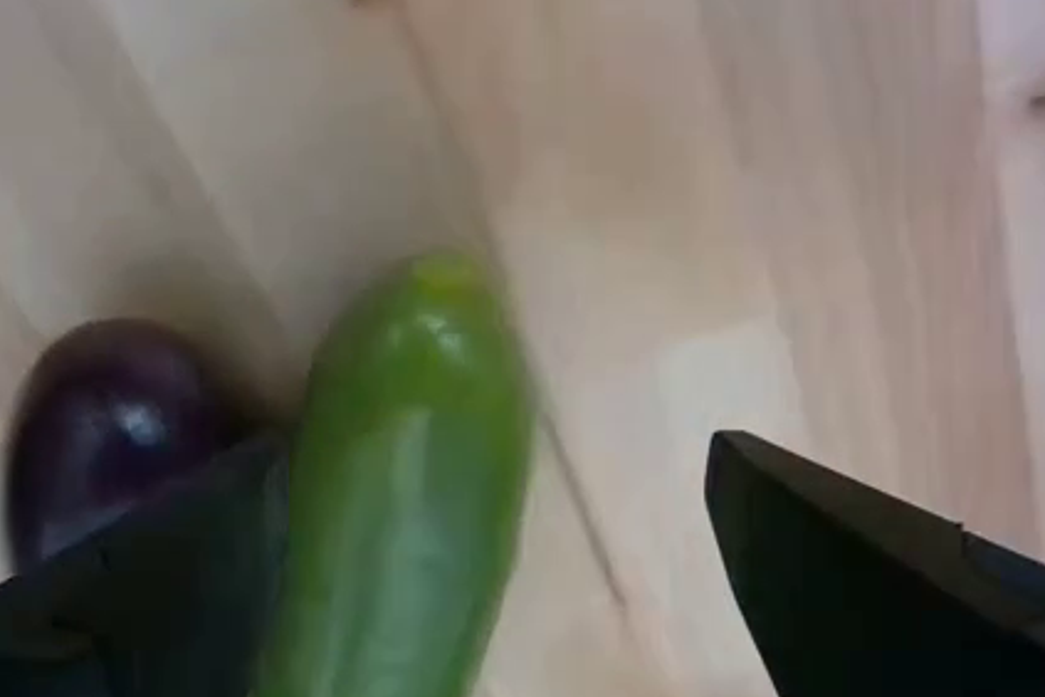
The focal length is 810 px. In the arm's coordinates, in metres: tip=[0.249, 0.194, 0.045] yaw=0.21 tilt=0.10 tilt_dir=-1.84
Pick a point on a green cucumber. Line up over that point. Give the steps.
Green cucumber: pixel (396, 544)
Where the gripper would land: (512, 392)
Gap right in the picture ≈ -0.018 m
Gap up in the picture ≈ -0.021 m
Picture right, in the arm's axes = (cos(yaw), sin(yaw)) = (cos(0.21), sin(0.21)) = (0.978, 0.208)
Picture up, in the arm's axes = (-sin(yaw), cos(yaw)) = (-0.208, 0.978)
Move = gap right · picture right + gap up · picture up = -0.018 · (0.978, 0.208) + (-0.021) · (-0.208, 0.978) = (-0.013, -0.024) m
Target = tip + move = (0.249, 0.194) + (-0.013, -0.024) = (0.236, 0.170) m
Length of the move = √((-0.013)² + (-0.024)²) = 0.027 m
Lined up before moving (within 0.02 m)? 0.027 ≥ 0.02, so no
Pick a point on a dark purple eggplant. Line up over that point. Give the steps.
Dark purple eggplant: pixel (102, 433)
Where the gripper would land: (512, 392)
Gap right in the picture ≈ -0.066 m
Gap up in the picture ≈ -0.006 m
Picture right, in the arm's axes = (cos(yaw), sin(yaw)) = (cos(0.21), sin(0.21)) = (0.978, 0.208)
Picture up, in the arm's axes = (-sin(yaw), cos(yaw)) = (-0.208, 0.978)
Move = gap right · picture right + gap up · picture up = -0.066 · (0.978, 0.208) + (-0.006) · (-0.208, 0.978) = (-0.063, -0.020) m
Target = tip + move = (0.249, 0.194) + (-0.063, -0.020) = (0.186, 0.174) m
Length of the move = √((-0.063)² + (-0.020)²) = 0.066 m
Lined up before moving (within 0.02 m)? 0.066 ≥ 0.02, so no
